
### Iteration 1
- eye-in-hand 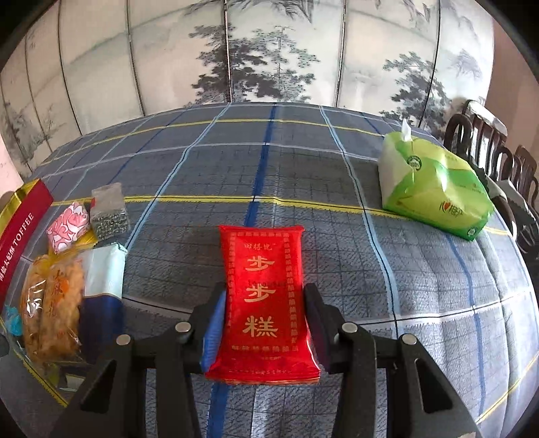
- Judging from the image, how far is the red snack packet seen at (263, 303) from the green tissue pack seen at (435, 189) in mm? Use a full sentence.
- Measured point to point, the red snack packet seen at (263, 303) and the green tissue pack seen at (435, 189) are 173 mm apart.
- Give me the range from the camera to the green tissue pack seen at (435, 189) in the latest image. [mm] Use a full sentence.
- The green tissue pack seen at (435, 189) in the latest image appears at a camera distance of 135 mm.

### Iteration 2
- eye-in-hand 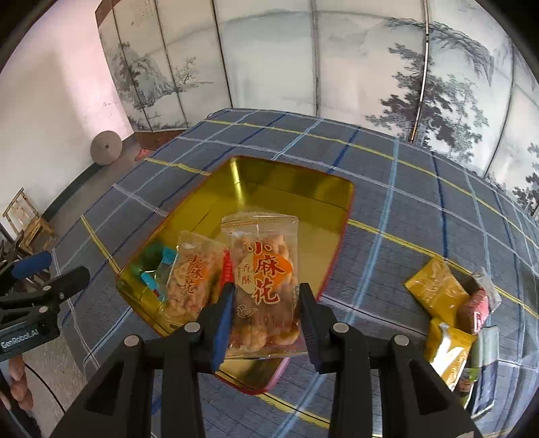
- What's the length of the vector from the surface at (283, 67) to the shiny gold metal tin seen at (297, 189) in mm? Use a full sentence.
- The distance from the surface at (283, 67) to the shiny gold metal tin seen at (297, 189) is 886 mm.
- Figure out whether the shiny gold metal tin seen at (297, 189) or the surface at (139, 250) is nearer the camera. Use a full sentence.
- When the surface at (139, 250) and the shiny gold metal tin seen at (297, 189) are compared by distance to the camera, the closer is the surface at (139, 250).
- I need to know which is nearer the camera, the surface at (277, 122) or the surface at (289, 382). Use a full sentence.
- Between the surface at (277, 122) and the surface at (289, 382), the one that comes first in depth is the surface at (289, 382).

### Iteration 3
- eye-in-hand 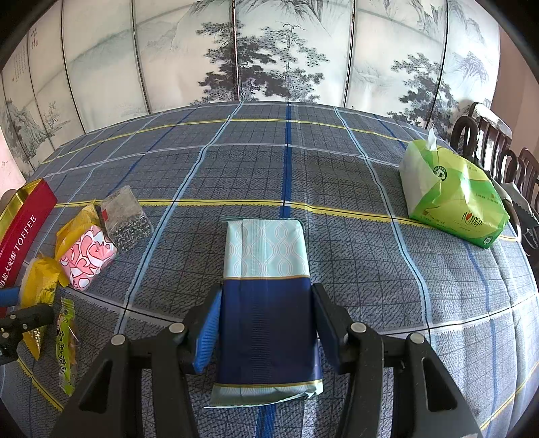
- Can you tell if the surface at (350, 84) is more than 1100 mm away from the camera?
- No.

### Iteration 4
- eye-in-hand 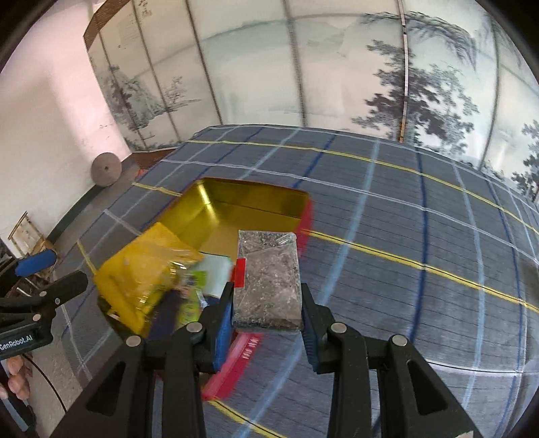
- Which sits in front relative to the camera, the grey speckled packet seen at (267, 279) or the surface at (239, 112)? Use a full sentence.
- Checking the grey speckled packet seen at (267, 279) against the surface at (239, 112), the one with less depth is the grey speckled packet seen at (267, 279).
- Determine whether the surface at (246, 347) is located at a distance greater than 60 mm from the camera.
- Yes.
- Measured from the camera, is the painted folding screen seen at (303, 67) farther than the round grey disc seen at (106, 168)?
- No.
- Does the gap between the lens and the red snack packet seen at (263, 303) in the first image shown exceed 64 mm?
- Yes.
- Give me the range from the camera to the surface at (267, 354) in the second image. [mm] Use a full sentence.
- Looking through the camera, the surface at (267, 354) in the second image is about 100 mm away.
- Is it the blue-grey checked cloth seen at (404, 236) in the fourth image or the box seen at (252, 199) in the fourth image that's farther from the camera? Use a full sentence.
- As for the blue-grey checked cloth seen at (404, 236) in the fourth image and the box seen at (252, 199) in the fourth image, the farther away is the box.
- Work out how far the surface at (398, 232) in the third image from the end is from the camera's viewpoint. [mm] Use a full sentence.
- The scene depth at the surface at (398, 232) in the third image from the end is 227 mm.
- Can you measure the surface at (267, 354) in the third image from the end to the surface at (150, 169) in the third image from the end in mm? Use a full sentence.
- The distance separating the surface at (267, 354) in the third image from the end and the surface at (150, 169) in the third image from the end is roughly 445 mm.
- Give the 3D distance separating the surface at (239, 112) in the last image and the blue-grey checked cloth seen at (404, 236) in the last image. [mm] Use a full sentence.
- distance from the surface at (239, 112) in the last image to the blue-grey checked cloth seen at (404, 236) in the last image is roughly 1082 mm
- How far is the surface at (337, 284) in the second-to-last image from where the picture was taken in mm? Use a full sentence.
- The surface at (337, 284) in the second-to-last image is at a depth of 127 mm.
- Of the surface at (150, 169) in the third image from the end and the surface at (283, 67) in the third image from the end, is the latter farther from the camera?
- Yes.
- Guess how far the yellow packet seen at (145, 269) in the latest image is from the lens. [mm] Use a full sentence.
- The distance from the camera to the yellow packet seen at (145, 269) in the latest image is 156 mm.
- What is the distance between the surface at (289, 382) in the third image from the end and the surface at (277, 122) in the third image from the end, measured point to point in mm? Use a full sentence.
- Measured in 3D, the distance from the surface at (289, 382) in the third image from the end to the surface at (277, 122) in the third image from the end is 520 mm.
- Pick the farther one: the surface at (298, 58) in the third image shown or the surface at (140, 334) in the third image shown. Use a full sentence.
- Of the surface at (298, 58) in the third image shown and the surface at (140, 334) in the third image shown, the camera is farther from the surface at (298, 58) in the third image shown.
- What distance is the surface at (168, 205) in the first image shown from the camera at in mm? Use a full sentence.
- The distance from the camera to the surface at (168, 205) in the first image shown is 181 mm.
